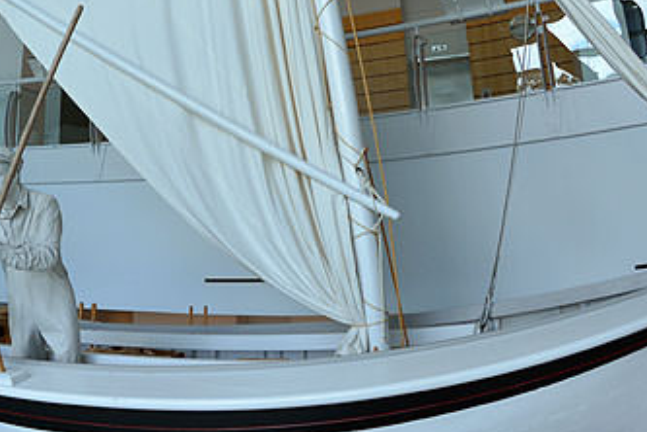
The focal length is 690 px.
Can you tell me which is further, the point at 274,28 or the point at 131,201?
the point at 131,201

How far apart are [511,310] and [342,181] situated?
1.36 m

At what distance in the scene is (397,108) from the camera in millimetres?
5512

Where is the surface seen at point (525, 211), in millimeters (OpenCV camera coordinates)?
(1370, -62, 5013)

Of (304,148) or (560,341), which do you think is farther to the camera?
(304,148)

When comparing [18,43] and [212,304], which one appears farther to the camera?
[18,43]

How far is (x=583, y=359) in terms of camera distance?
7.93ft

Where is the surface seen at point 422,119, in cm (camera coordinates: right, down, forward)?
(74, -75, 533)

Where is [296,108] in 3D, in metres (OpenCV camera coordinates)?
(-0.14, -0.53, 3.34)

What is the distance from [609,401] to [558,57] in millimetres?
3126

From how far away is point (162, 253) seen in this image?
6.32m

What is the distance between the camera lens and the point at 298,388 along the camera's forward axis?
255cm

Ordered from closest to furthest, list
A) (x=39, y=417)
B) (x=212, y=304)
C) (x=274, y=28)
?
(x=39, y=417), (x=274, y=28), (x=212, y=304)

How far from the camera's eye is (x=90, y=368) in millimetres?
3143

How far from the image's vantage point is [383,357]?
2.81 m

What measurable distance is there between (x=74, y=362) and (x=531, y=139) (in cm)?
333

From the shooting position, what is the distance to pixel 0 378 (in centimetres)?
300

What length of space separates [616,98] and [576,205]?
763mm

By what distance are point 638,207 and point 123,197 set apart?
14.0ft

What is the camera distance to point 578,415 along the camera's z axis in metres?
2.50

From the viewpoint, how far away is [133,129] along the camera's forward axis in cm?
339

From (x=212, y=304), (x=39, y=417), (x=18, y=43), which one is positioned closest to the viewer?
(x=39, y=417)

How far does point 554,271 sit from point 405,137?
1386 millimetres
